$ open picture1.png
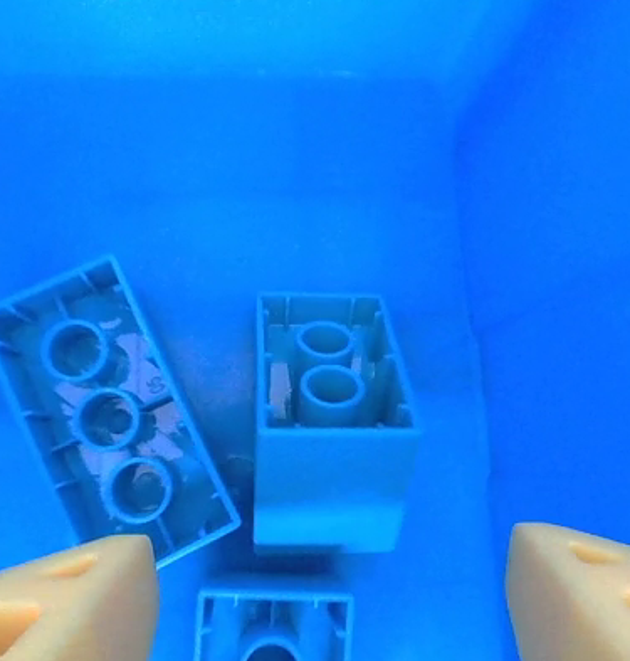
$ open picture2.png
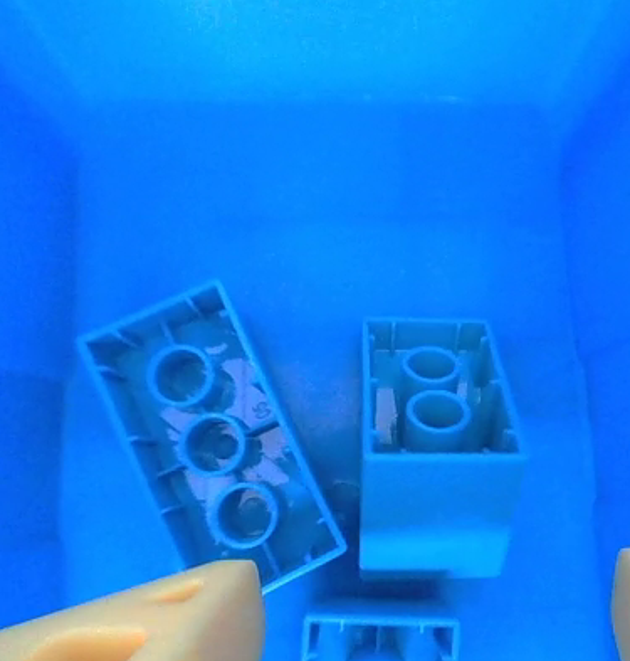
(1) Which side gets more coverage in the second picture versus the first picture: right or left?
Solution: Left.
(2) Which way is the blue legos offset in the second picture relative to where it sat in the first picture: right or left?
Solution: Right.
